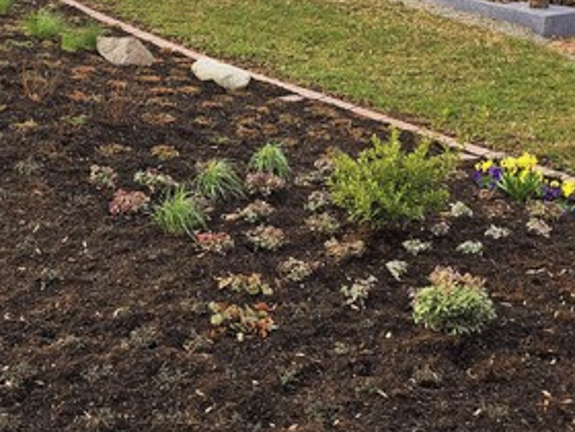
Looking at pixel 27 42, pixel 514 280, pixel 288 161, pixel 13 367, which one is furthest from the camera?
pixel 27 42

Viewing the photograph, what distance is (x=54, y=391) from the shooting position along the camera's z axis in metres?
4.63

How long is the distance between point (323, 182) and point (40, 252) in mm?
1840

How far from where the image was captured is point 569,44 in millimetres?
12116

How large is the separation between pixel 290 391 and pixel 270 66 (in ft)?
18.4

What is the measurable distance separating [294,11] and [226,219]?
6.61m

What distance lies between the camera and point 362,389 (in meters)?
4.71

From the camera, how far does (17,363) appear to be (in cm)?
479

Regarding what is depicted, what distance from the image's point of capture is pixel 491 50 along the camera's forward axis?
37.0 ft

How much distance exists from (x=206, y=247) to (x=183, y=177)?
3.27ft

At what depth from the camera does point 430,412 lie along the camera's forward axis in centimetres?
460

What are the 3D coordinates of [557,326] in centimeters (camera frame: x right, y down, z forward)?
(117, 48, 529)

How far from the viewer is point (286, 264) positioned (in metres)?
5.69

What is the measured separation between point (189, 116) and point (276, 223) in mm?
1986

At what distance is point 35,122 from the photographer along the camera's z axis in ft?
23.7

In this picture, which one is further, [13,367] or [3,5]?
[3,5]

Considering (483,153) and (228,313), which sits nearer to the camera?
(228,313)

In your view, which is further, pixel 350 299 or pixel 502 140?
pixel 502 140

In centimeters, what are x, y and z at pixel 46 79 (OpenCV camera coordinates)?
(-164, -93, 790)

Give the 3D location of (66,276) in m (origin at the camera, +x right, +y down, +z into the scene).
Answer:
(-1.04, 0.29, 5.51)

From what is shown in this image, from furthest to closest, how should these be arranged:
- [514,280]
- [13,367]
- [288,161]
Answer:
[288,161], [514,280], [13,367]

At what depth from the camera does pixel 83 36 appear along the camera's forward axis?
9.31 m

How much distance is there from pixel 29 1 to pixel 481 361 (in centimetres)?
825
